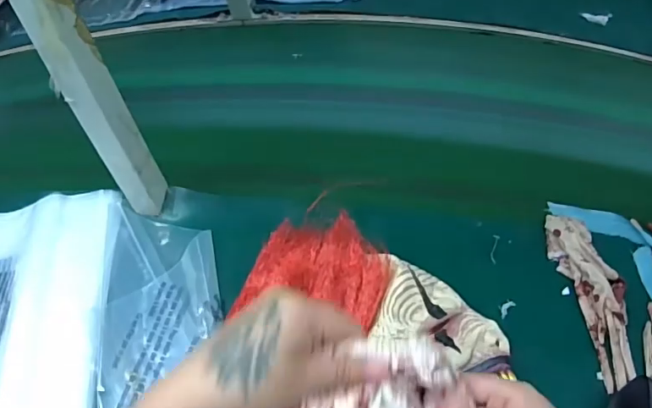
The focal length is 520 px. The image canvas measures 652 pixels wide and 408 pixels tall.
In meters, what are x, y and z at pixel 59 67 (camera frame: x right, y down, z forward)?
(-0.249, -0.141, 0.442)

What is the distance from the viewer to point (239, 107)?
2.625 ft

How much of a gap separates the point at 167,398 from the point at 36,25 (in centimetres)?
35.1

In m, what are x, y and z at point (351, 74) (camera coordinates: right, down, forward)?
(0.040, -0.202, 0.794)

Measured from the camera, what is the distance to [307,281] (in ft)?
1.571

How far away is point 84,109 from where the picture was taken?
49.0 centimetres

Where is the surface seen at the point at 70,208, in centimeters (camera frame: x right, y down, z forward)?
(-33.8, -0.5, 63.8)

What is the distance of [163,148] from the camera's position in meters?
0.795

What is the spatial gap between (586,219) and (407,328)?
11.21 inches

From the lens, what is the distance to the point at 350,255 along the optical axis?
1.598 feet

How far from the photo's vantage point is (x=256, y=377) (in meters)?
0.272

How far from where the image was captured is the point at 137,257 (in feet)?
1.958

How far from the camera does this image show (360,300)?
1.545 ft

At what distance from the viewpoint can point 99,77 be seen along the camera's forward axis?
47.5 cm
